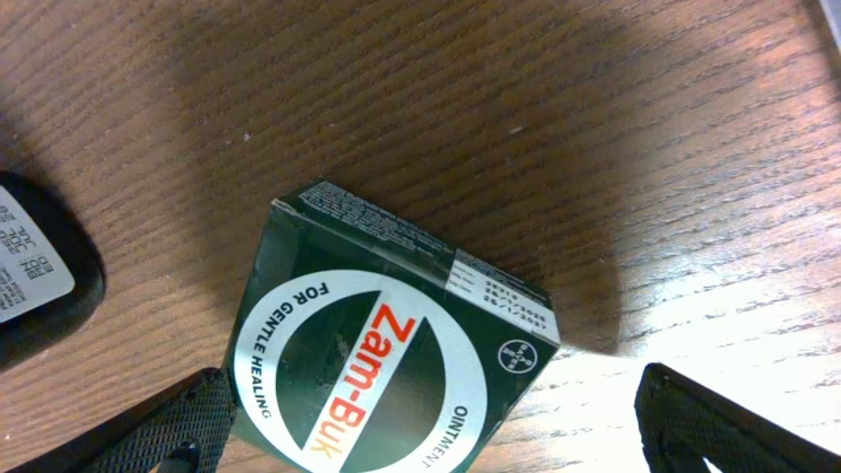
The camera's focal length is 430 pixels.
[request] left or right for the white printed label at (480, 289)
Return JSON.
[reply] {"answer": "right"}
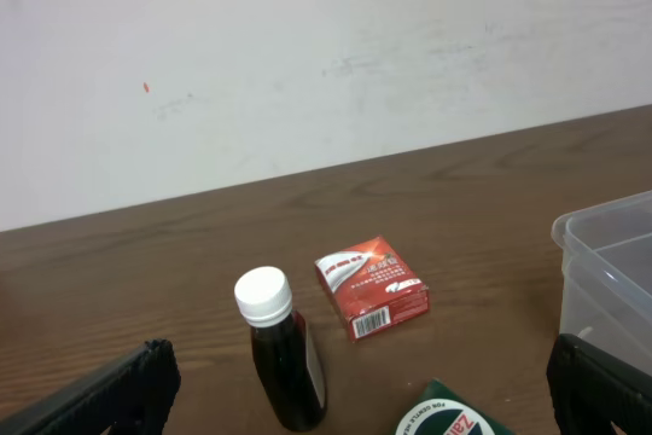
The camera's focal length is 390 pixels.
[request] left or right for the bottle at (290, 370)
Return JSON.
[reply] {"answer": "left"}
